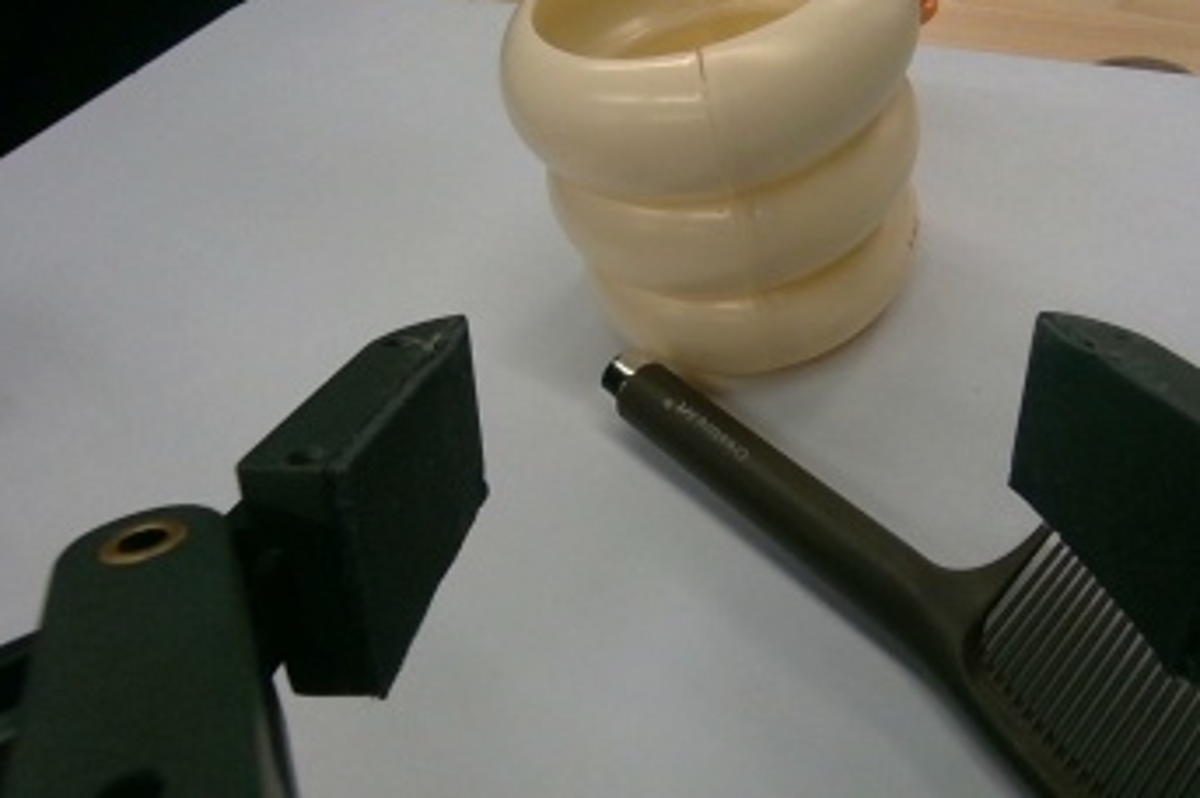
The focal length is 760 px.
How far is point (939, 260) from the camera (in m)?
0.239
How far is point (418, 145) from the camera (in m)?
0.353
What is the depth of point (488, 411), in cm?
24.0
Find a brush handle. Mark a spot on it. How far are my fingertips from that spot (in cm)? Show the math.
Where the fingertips would meet: pixel (755, 422), depth ≈ 11.2 cm
Brush handle: pixel (862, 561), depth ≈ 17.1 cm
Ahead = object depth - fingertip depth = 17.1 - 11.2 = 5.9 cm
Right of the fingertips ≈ 2.9 cm
Down from the fingertips ≈ 3.5 cm
Straight-line distance = sqrt(ahead^2 + right^2 + down^2) = sqrt(5.9^2 + 2.9^2 + 3.5^2) = 7.4 cm
